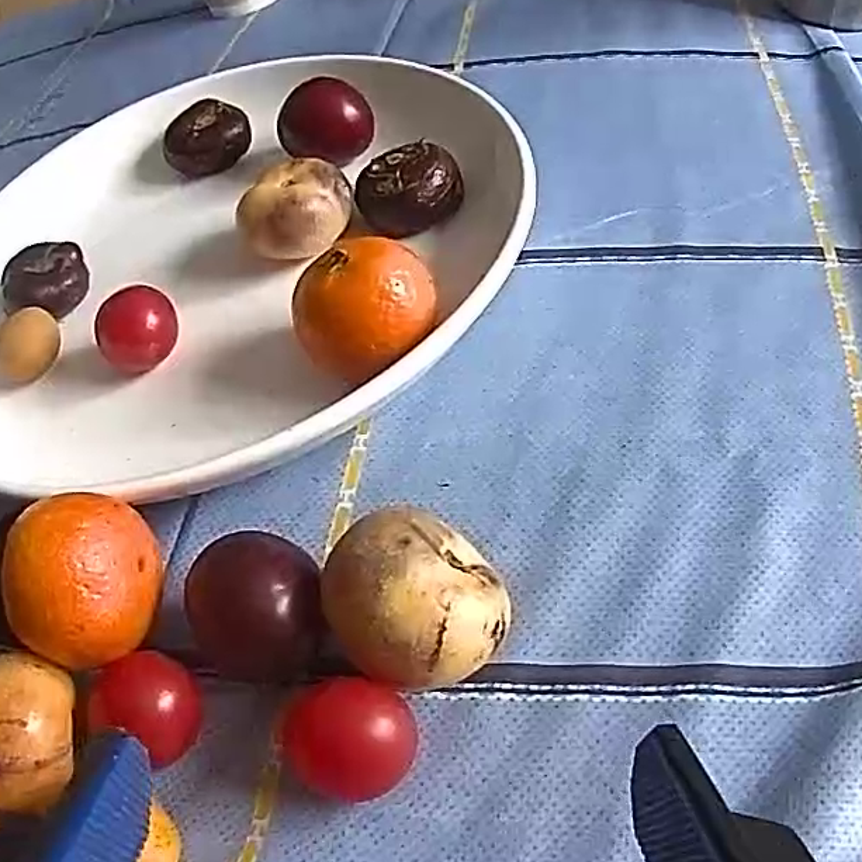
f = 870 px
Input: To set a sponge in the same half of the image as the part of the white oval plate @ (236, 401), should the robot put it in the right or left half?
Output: left
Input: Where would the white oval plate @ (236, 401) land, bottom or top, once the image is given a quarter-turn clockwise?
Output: top
